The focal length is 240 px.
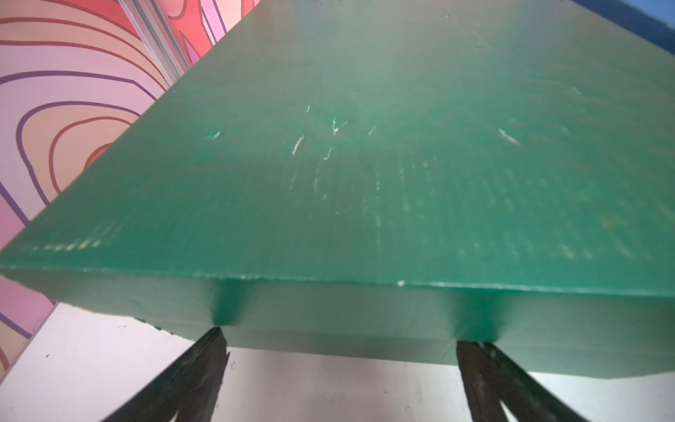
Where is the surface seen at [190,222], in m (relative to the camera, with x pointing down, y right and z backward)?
(0.004, -0.044, -0.070)

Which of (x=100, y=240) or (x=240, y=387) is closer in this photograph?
(x=100, y=240)

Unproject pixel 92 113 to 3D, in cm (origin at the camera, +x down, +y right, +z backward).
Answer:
(-10.5, -29.5, -28.2)

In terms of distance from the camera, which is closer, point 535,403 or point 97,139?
point 535,403

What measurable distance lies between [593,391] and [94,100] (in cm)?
50.9

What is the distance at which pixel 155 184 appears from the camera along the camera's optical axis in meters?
0.082

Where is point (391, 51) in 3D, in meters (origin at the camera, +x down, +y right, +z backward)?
(-0.088, 0.032, -0.142)

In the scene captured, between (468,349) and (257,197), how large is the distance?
0.091 metres

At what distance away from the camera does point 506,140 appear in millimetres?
83

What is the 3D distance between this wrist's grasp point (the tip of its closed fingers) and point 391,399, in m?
0.072

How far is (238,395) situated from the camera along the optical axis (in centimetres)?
14.3

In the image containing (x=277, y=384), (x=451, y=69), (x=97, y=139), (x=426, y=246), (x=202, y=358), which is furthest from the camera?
(x=97, y=139)

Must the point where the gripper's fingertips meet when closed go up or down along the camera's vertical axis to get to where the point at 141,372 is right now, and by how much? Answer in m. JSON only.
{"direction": "down", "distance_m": 0.052}

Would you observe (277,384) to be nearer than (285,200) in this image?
No

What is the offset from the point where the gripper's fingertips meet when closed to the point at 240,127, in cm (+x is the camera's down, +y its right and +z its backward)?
(-8.3, -4.2, -0.6)

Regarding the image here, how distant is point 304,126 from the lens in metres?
0.098

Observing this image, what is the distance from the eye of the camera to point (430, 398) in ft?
0.437

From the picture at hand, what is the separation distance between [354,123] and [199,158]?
6.2cm

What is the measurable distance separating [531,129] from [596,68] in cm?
6.6

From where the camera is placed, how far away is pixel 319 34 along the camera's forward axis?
171mm

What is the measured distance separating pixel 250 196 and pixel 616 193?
0.348ft

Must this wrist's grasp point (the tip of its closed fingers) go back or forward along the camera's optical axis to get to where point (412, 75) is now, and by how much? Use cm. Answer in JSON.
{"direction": "forward", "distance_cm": 2.4}

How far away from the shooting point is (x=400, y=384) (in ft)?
0.454

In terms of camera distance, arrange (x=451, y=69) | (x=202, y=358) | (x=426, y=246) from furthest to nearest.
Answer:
(x=451, y=69) > (x=202, y=358) > (x=426, y=246)

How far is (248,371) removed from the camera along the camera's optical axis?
5.91 inches

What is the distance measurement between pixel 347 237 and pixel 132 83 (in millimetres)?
433

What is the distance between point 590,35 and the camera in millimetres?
135
